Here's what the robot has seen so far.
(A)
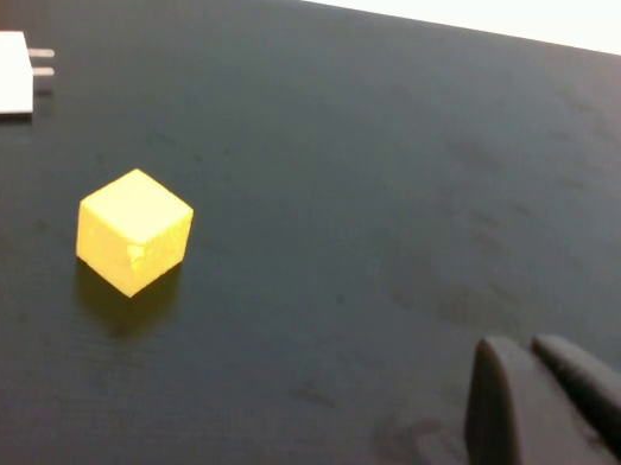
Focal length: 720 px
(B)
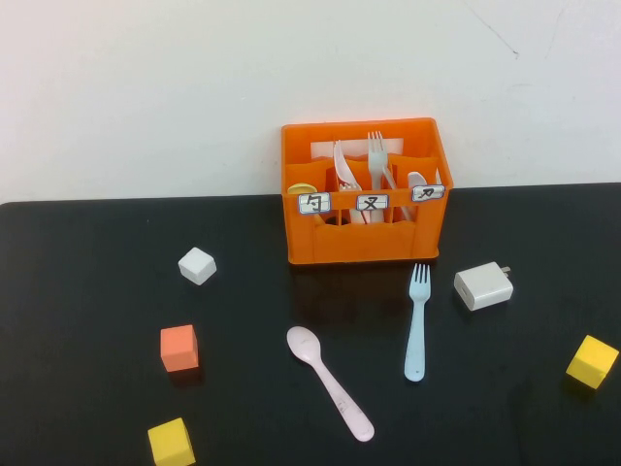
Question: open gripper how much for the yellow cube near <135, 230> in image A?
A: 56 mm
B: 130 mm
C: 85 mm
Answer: A

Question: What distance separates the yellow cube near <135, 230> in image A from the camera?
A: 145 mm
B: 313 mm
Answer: B

